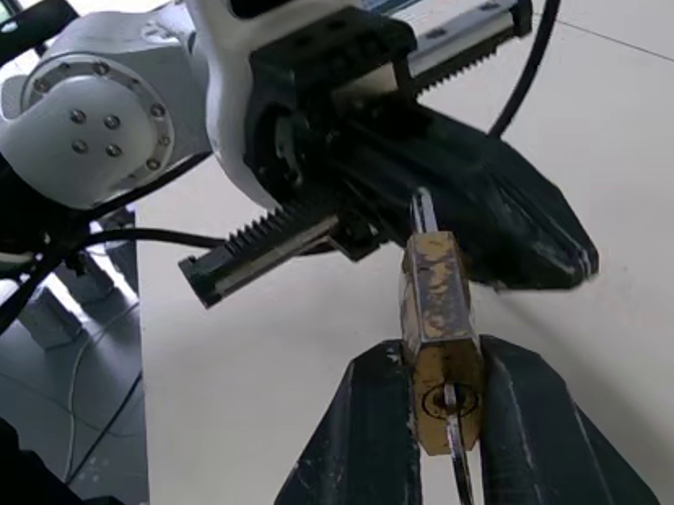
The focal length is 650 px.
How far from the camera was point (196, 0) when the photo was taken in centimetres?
16.8

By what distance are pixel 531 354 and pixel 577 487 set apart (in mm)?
24

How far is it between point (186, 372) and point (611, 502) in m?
0.312

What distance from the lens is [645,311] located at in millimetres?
260

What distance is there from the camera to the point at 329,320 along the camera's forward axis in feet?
1.104

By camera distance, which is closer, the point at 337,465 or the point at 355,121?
the point at 337,465

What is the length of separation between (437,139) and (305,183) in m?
0.042

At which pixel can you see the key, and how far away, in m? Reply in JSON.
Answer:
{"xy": [458, 461], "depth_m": 0.087}

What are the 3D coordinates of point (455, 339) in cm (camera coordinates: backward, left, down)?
(-8.5, -1.6, 1.2)

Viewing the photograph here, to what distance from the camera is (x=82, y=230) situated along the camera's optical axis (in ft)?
0.918

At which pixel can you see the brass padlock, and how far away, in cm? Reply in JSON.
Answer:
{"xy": [440, 339], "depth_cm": 8.6}

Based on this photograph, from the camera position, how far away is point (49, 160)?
24.1cm

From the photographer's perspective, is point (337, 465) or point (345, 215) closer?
point (337, 465)

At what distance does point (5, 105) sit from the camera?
238 millimetres

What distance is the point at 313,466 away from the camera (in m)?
0.069

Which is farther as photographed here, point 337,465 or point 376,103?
point 376,103

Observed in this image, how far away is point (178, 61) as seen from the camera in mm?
233

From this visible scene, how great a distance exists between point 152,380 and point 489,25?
0.861 ft

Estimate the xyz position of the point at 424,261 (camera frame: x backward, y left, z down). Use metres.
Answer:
(-0.099, -0.014, 0.002)
